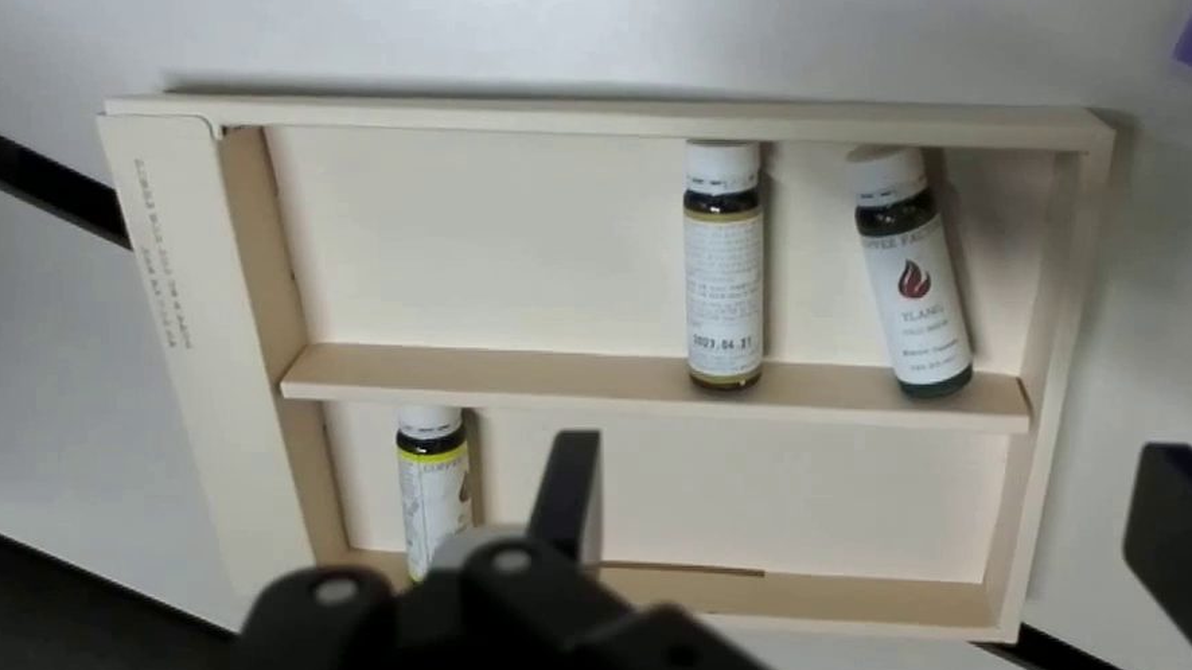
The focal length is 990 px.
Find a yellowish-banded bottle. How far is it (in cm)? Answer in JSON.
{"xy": [724, 288], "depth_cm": 29.5}
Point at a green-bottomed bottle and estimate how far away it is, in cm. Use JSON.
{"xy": [918, 288], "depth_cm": 28.8}
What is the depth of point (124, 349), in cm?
35.4
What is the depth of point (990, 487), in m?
0.34
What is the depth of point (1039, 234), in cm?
30.1
